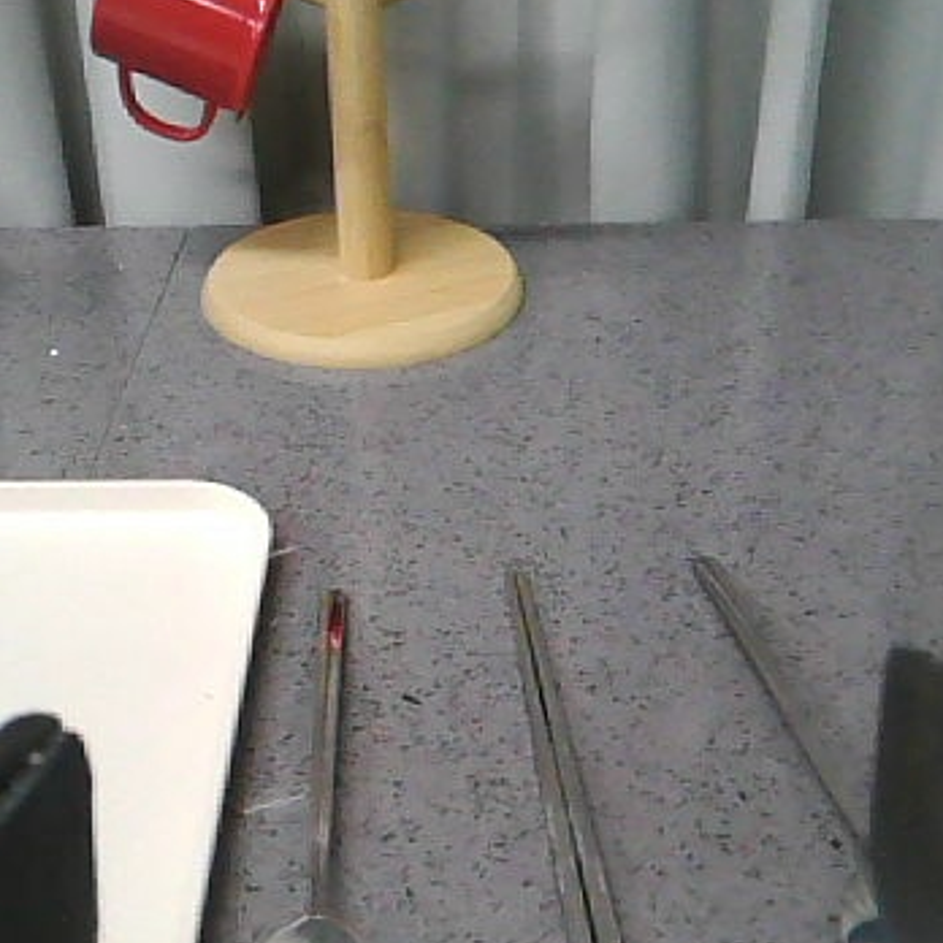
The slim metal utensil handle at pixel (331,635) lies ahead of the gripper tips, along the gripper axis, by 27 centimeters.
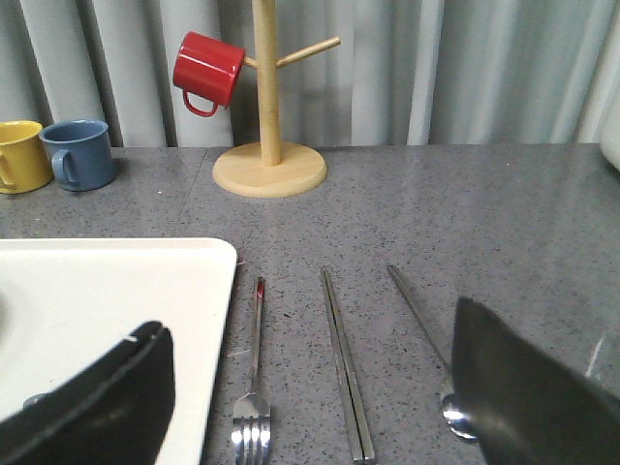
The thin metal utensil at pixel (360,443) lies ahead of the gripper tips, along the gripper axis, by 14 centimeters.
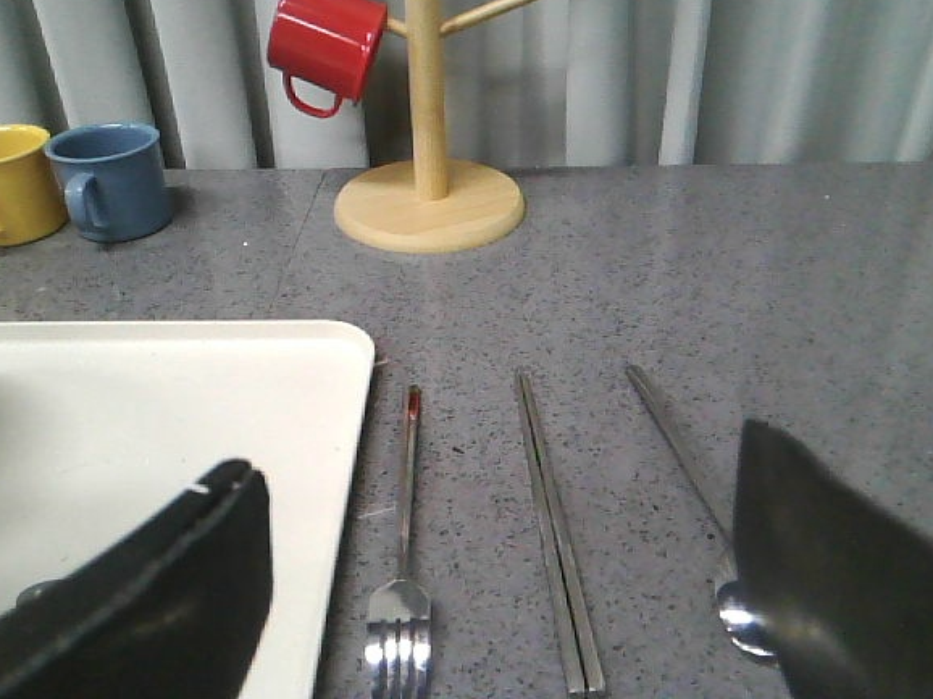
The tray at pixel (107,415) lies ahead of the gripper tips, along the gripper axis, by 27 centimeters.
